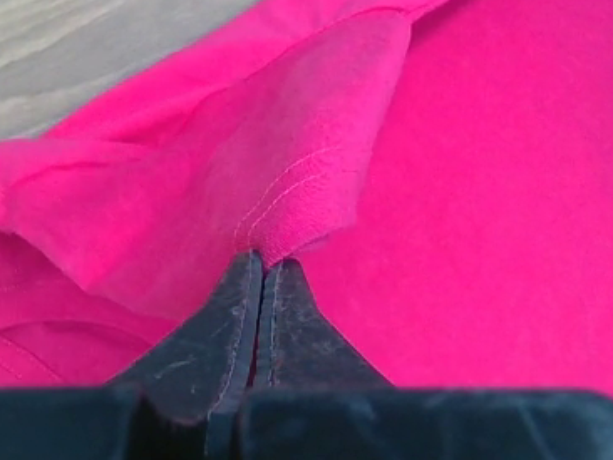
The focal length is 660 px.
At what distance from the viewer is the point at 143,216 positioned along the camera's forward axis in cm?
27.7

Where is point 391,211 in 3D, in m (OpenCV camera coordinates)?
(0.047, -0.011, 0.371)

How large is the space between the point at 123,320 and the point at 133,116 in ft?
0.327

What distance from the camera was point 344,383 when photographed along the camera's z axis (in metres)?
0.078

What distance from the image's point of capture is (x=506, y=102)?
0.414 m

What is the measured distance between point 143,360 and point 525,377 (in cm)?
32.8

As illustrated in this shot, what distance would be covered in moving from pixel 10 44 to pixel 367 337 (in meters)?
0.239

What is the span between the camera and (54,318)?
0.972 feet

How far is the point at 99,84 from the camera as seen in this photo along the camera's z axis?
33.6 cm

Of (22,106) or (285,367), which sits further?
(22,106)

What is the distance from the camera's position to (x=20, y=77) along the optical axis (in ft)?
1.064

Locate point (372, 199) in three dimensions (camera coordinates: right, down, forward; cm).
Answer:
(3.7, -1.7, 36.9)

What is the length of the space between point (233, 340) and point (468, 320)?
0.974 ft

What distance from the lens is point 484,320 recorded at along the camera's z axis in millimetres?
374

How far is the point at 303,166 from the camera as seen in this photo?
18.7 cm

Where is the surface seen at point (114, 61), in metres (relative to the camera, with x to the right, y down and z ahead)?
(-0.102, -0.090, 0.341)

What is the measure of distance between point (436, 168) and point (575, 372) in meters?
0.143

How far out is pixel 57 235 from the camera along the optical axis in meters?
0.274

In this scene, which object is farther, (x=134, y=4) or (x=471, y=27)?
(x=471, y=27)

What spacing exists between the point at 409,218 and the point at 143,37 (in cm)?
17.8

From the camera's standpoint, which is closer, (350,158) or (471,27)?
(350,158)

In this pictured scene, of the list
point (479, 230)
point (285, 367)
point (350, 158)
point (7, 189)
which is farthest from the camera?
point (479, 230)

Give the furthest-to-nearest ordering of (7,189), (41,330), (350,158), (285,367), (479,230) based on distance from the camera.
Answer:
(479,230) > (41,330) > (7,189) > (350,158) > (285,367)
